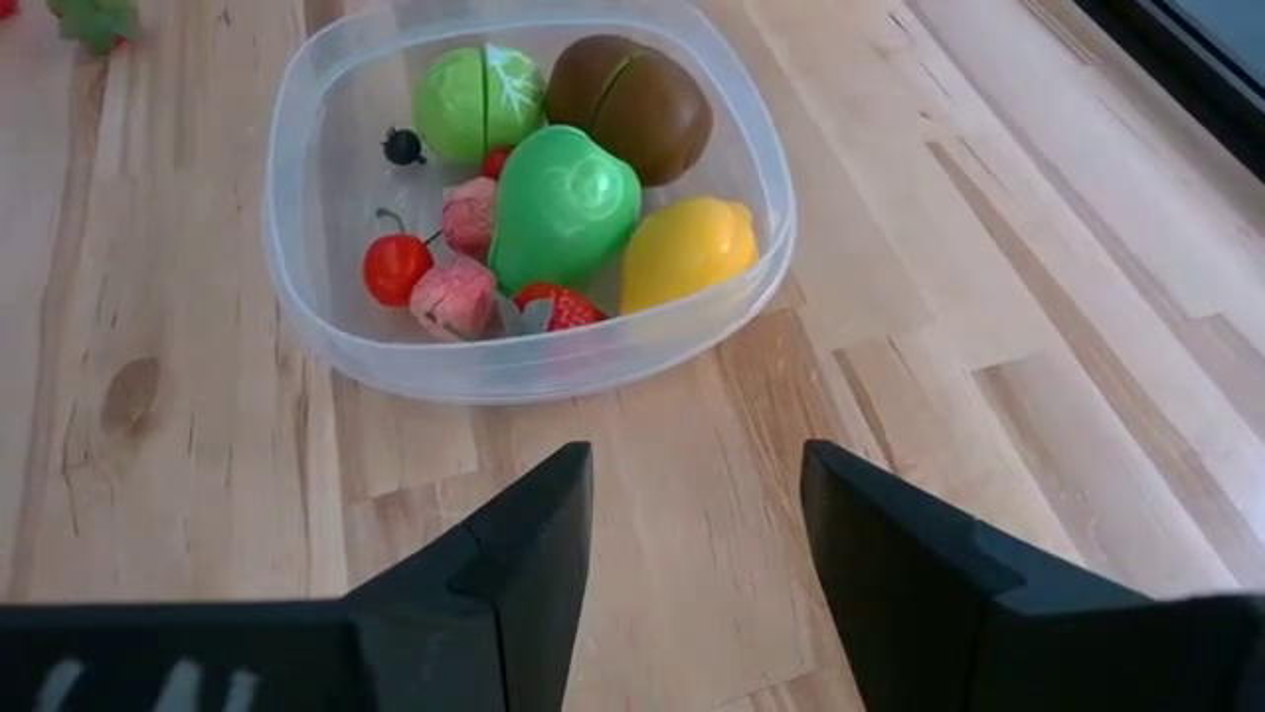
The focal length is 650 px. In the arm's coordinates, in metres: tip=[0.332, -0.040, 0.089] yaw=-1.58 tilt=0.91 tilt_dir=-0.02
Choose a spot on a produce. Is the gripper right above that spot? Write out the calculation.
Produce: pixel (692, 246)
Where the gripper would land: (674, 595)
Gap right in the picture: about 0.006 m
Gap up in the picture: about 0.102 m
Picture right, in the arm's axes = (cos(yaw), sin(yaw)) = (cos(-1.58), sin(-1.58)) = (-0.009, -1.000)
Picture up, in the arm's axes = (-sin(yaw), cos(yaw)) = (1.000, -0.009)
Move = gap right * picture right + gap up * picture up = 0.006 * (-0.009, -1.000) + 0.102 * (1.000, -0.009) = (0.102, -0.007) m
Goal = tip + move = (0.332, -0.040) + (0.102, -0.007) = (0.434, -0.047) m
Distance to move = sqrt(0.102^2 + (-0.007)^2) = 0.102 m
Lined up (within 0.02 m)? 0.102 >= 0.02, so no
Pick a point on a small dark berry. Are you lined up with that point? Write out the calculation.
Small dark berry: pixel (402, 147)
Where the gripper would land: (674, 595)
Gap right in the picture: about -0.111 m
Gap up in the picture: about 0.171 m
Picture right, in the arm's axes = (cos(yaw), sin(yaw)) = (cos(-1.58), sin(-1.58)) = (-0.009, -1.000)
Picture up, in the arm's axes = (-sin(yaw), cos(yaw)) = (1.000, -0.009)
Move = gap right * picture right + gap up * picture up = -0.111 * (-0.009, -1.000) + 0.171 * (1.000, -0.009) = (0.172, 0.109) m
Goal = tip + move = (0.332, -0.040) + (0.172, 0.109) = (0.504, 0.069) m
Distance to move = sqrt(0.172^2 + 0.109^2) = 0.204 m
Lined up (within 0.02 m)? 0.204 >= 0.02, so no
